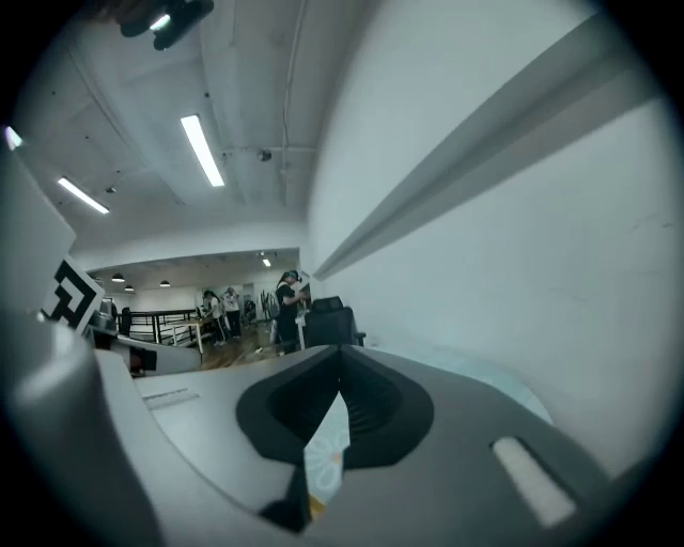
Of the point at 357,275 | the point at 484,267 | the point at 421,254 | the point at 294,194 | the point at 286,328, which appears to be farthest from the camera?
the point at 294,194

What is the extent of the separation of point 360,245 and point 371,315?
621 mm

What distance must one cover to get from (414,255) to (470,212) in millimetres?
369

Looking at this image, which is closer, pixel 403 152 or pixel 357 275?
pixel 403 152

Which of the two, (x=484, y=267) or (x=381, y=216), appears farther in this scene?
(x=381, y=216)

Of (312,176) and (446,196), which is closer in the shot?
(446,196)

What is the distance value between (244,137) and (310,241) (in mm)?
2024

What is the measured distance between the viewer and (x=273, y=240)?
10.836 feet

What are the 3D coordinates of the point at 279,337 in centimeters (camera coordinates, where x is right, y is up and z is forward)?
(-99.0, -104.6, 233.1)

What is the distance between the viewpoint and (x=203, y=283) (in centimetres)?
478.9

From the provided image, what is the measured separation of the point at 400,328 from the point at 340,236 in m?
0.895

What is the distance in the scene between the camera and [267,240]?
3.271 meters

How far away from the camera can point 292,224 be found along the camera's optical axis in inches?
135.88

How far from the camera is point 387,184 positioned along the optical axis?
27.73 inches

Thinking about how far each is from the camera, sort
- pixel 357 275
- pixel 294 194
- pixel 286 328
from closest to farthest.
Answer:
pixel 357 275
pixel 286 328
pixel 294 194

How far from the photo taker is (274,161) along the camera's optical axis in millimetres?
2202

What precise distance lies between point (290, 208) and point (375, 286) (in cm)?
307.4

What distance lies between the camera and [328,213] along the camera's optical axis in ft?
5.612

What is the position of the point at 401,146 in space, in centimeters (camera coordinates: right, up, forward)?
(25.0, 52.9, 57.0)

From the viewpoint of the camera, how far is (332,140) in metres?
1.334

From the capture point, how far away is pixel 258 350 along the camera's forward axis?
2.988m

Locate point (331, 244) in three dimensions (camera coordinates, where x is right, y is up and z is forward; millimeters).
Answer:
(-114, 277, 1681)

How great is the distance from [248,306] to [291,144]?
5.095m
